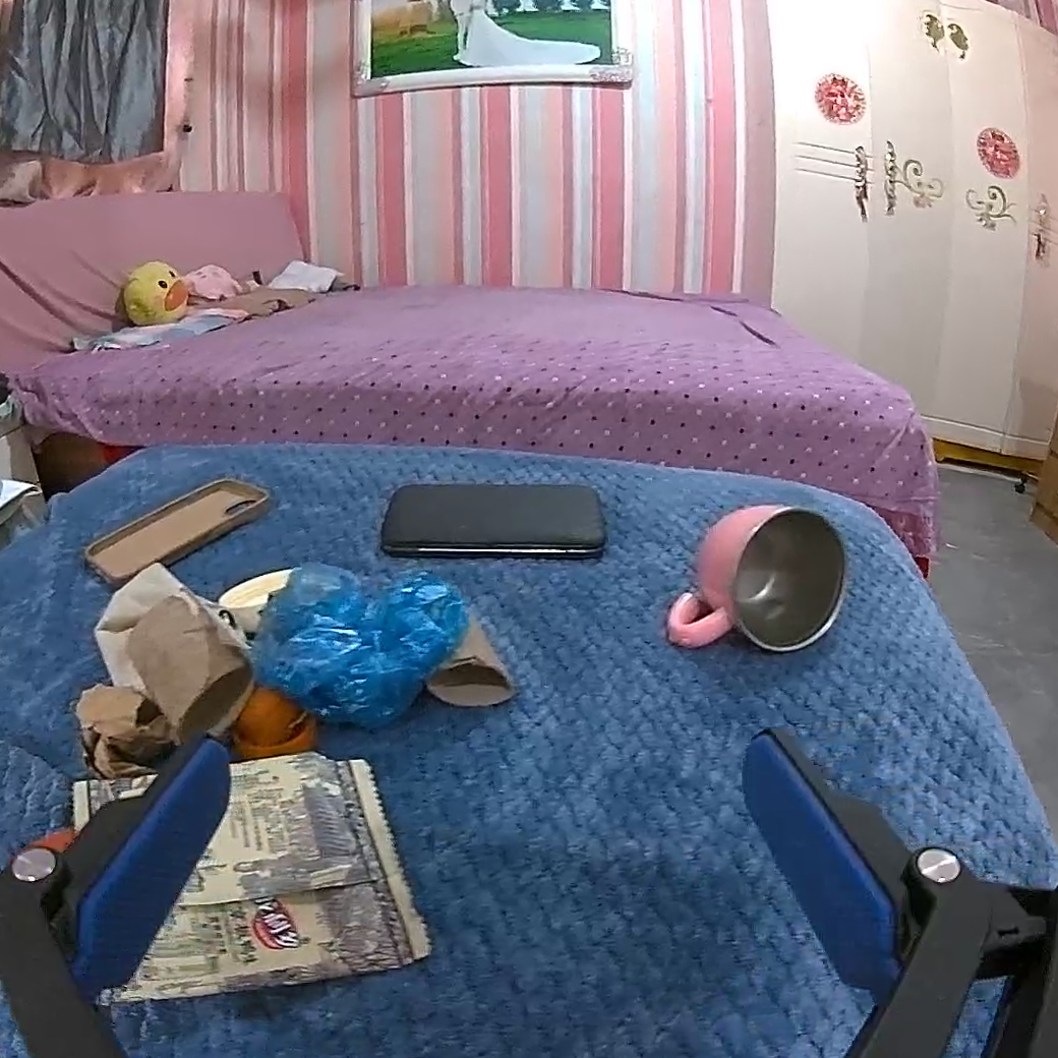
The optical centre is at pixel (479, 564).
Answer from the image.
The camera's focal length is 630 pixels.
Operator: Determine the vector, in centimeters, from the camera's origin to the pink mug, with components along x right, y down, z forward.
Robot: (16.9, 1.0, 34.0)
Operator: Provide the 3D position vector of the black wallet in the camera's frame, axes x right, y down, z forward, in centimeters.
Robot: (-3.9, -2.3, 44.4)
